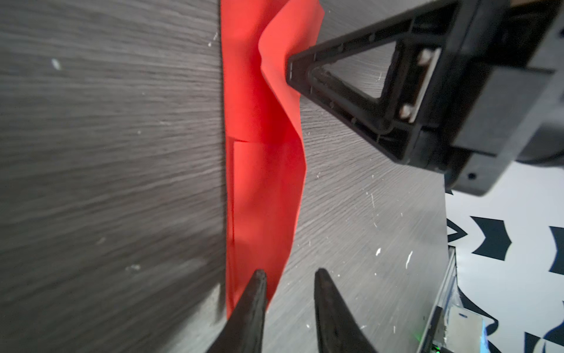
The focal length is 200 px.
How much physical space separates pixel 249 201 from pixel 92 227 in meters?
0.06

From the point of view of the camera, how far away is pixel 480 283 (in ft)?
1.74

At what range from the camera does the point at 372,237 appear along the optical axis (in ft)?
0.70

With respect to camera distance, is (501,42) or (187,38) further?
(187,38)

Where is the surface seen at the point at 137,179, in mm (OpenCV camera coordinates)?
(-60, 4, 78)

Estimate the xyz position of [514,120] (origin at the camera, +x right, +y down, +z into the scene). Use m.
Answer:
(0.075, -0.015, 0.065)

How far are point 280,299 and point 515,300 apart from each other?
0.71m

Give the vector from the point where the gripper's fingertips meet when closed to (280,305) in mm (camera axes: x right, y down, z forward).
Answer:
(-4, 31, 33)

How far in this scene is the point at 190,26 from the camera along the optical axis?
9.1 cm

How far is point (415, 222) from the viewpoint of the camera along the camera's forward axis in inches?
12.53

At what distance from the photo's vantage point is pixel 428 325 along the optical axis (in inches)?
14.17

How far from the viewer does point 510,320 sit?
1.641ft

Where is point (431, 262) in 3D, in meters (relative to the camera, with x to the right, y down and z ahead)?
(0.281, 0.172, 0.387)

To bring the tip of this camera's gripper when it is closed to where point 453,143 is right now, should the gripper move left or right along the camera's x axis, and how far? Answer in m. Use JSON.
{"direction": "right", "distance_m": 0.063}

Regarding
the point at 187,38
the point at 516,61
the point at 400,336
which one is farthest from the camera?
the point at 400,336

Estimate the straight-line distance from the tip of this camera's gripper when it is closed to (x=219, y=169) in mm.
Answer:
62

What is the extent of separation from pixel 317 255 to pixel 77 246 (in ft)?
0.44

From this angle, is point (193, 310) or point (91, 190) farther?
point (193, 310)

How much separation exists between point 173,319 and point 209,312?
0.64 inches

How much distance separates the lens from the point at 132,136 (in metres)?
0.08

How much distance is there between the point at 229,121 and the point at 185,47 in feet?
0.12

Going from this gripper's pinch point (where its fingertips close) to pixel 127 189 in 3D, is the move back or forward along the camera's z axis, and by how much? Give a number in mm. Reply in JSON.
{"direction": "back", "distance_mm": 19}

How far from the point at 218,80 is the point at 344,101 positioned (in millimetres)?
67

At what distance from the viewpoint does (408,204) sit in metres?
0.30

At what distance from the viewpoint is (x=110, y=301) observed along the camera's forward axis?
0.07 m

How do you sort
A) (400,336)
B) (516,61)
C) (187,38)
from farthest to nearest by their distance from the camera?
(400,336) > (187,38) > (516,61)

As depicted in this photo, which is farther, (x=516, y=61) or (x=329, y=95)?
(x=329, y=95)
